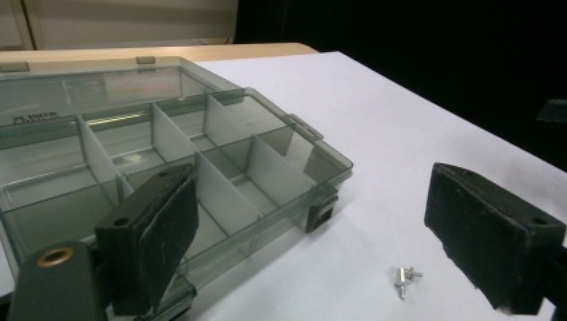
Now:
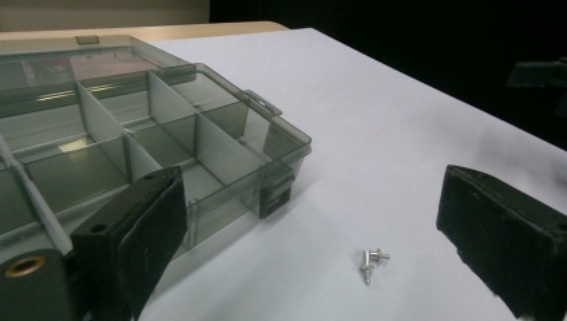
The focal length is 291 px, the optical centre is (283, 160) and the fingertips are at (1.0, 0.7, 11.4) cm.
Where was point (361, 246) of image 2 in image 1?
[395, 264]
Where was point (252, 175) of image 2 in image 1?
[304, 196]
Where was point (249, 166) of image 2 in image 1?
[301, 187]
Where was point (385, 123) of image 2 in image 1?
[414, 149]
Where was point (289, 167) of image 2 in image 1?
[335, 189]
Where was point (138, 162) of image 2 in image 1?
[207, 177]
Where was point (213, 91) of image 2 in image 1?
[257, 112]
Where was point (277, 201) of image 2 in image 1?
[320, 218]
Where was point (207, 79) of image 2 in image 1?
[255, 102]
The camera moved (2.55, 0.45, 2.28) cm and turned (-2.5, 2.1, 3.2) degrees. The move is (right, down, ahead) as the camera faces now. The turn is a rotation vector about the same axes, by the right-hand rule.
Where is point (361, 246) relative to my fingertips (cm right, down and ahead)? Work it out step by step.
Same point in image 1: (395, 264)
Lens distortion: small
Without the rotation = (395, 264) rotated by (2.5, -2.1, -3.2) degrees = (387, 243)
Shift in x = 387 − 361 = 26 px
Pixels from centre = 387 − 283 = 104 px
Depth = (focal length × move right − pixels from centre × move ahead) ÷ shift = (291 × 2.55 − 104 × 2.28) ÷ 26 = (742.05 − 237.12) ÷ 26 = 504.93 ÷ 26 = 19.4 cm
Right of the camera = (x − centre x) × depth ÷ focal length = (361 − 283) × 19.4 ÷ 291 = 5.2 cm
Down from the camera = (y − centre y) × depth ÷ focal length = (246 − 160) × 19.4 ÷ 291 = 5.7 cm
Offset = (right, down, depth) − fingertips = (5.2, 5.7, 19.4) − (1.0, 0.7, 11.4) = (4.2, 5.0, 8.0) cm
Would the fingertips close on that exact spot? no
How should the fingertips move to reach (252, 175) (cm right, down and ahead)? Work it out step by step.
Same point in image 1: (304, 196)
Lens distortion: small
Without the rotation = (304, 196) rotated by (2.5, -2.1, -3.2) degrees = (295, 182)
Shift in x = 295 − 252 = 43 px
Pixels from centre = 295 − 283 = 12 px
Depth = (focal length × move right − pixels from centre × move ahead) ÷ shift = (291 × 2.55 − 12 × 2.28) ÷ 43 = (742.05 − 27.36) ÷ 43 = 714.69 ÷ 43 = 16.6 cm
Right of the camera = (x − centre x) × depth ÷ focal length = (252 − 283) × 16.6 ÷ 291 = -1.8 cm
Down from the camera = (y − centre y) × depth ÷ focal length = (175 − 160) × 16.6 ÷ 291 = 0.9 cm
Offset = (right, down, depth) − fingertips = (-1.8, 0.9, 16.6) − (1.0, 0.7, 11.4) = (-2.8, 0.2, 5.2) cm
Would the fingertips close on that exact spot? no
